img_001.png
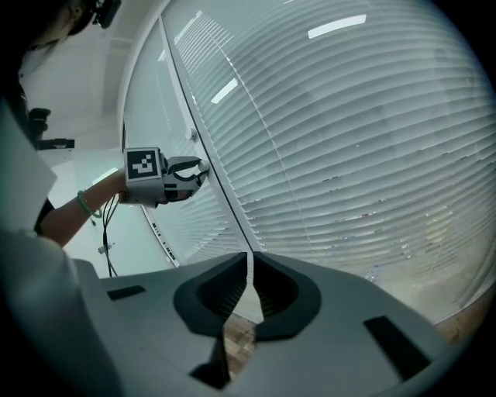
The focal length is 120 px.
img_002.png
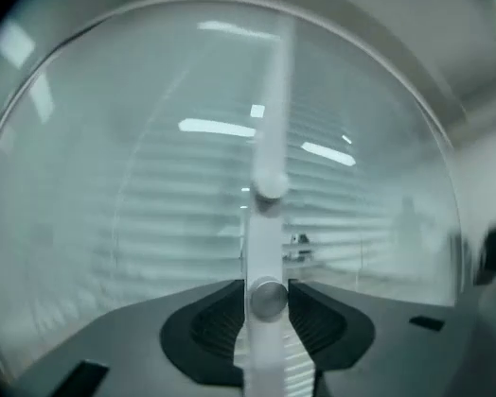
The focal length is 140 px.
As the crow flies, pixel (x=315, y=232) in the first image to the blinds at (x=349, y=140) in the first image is 19.1 centimetres.
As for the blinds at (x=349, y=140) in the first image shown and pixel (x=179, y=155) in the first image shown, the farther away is pixel (x=179, y=155) in the first image shown.
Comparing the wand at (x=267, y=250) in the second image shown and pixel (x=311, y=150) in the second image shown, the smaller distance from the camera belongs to the wand at (x=267, y=250) in the second image shown.
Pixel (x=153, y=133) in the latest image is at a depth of 17.7 centimetres.
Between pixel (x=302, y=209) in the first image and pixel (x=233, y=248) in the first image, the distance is 28.6 centimetres.
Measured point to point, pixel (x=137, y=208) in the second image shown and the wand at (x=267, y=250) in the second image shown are 15.1 centimetres apart.
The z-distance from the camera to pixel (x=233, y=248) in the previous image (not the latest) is 39.9 centimetres.
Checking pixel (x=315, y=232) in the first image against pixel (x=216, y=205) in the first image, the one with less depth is pixel (x=315, y=232) in the first image.
